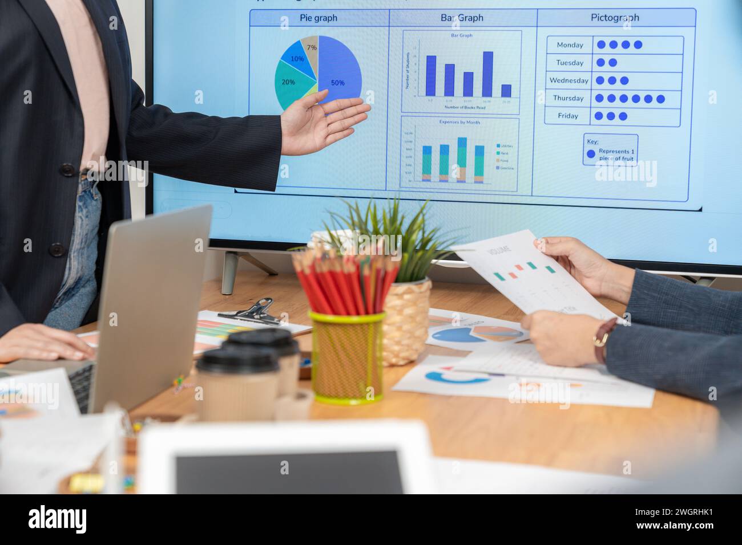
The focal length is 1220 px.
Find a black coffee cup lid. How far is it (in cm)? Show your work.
Pixel: (238, 361)
Opposite edges: (197, 362), (277, 360)
Span in pixels = √((277 − 197)² + (362 − 360)²) = 80 px
Physical span ≈ 7.6 cm
Distance from the camera = focal length × physical span / span in pixels = 1220 × 7.6 / 80 = 115.9 cm
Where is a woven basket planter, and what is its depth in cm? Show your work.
Pixel: (406, 321)
Opposite edges: (397, 365), (414, 281)
Span in pixels = √((414 − 397)² + (365 − 281)²) = 86 px
Physical span ≈ 10.2 cm
Distance from the camera = focal length × physical span / span in pixels = 1220 × 10.2 / 86 = 144.7 cm
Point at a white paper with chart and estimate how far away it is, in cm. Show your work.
Pixel: (529, 275)
Opposite edges: (462, 244), (609, 318)
Span in pixels = √((609 − 462)² + (318 − 244)²) = 165 px
Physical span ≈ 22.3 cm
Distance from the camera = focal length × physical span / span in pixels = 1220 × 22.3 / 165 = 164.9 cm
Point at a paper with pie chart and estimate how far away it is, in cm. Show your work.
Pixel: (519, 385)
Opposite edges: (400, 378), (652, 398)
Span in pixels = √((652 − 400)² + (398 − 378)²) = 253 px
Physical span ≈ 29.0 cm
Distance from the camera = focal length × physical span / span in pixels = 1220 × 29.0 / 253 = 139.8 cm
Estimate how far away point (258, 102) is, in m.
2.077
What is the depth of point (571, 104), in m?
1.945
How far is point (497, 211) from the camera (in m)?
1.991
